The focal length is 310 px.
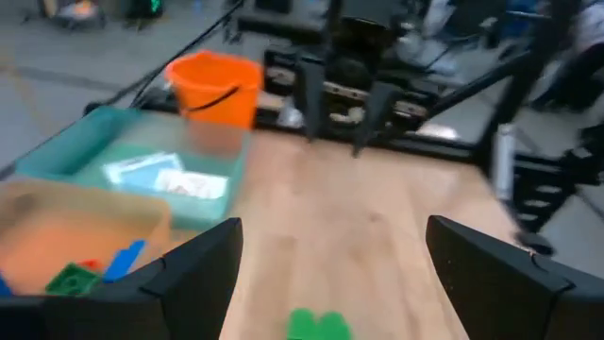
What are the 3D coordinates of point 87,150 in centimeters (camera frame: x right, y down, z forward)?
(-33.9, -3.5, 47.3)

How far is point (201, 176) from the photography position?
1.415 feet

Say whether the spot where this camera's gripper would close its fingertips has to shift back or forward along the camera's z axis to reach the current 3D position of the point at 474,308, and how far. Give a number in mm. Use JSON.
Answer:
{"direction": "back", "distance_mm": 29}

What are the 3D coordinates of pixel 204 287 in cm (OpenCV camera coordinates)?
(-2.5, 2.9, 7.6)

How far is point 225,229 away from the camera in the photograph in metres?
0.095

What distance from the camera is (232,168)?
1.709 ft

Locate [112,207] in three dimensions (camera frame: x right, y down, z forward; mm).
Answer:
(-229, 41, 362)

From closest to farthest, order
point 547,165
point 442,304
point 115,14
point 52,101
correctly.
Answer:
point 442,304
point 547,165
point 52,101
point 115,14

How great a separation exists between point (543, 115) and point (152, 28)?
459.3cm

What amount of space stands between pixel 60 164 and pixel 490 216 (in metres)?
0.678

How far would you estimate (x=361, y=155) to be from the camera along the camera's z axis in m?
0.626

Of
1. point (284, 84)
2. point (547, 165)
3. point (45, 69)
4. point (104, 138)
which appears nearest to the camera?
point (284, 84)

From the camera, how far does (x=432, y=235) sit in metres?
0.102

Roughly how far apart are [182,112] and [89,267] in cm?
28.9

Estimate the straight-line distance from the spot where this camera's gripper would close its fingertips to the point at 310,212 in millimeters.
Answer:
360

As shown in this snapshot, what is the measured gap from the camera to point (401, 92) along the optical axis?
29.1cm

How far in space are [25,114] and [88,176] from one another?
2.212 metres

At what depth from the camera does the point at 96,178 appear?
0.450 m

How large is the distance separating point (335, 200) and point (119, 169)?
32.1 centimetres

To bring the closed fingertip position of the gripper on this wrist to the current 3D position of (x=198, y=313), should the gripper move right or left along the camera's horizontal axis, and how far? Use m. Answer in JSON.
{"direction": "left", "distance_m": 0.036}

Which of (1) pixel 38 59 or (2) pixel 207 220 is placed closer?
(2) pixel 207 220

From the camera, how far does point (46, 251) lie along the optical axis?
346mm

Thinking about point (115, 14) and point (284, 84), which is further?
point (115, 14)

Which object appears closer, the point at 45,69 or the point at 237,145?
the point at 237,145

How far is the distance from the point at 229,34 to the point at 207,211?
817mm

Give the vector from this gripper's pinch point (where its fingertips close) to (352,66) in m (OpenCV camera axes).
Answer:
(0.038, -0.126, 0.197)

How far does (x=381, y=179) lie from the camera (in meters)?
0.565
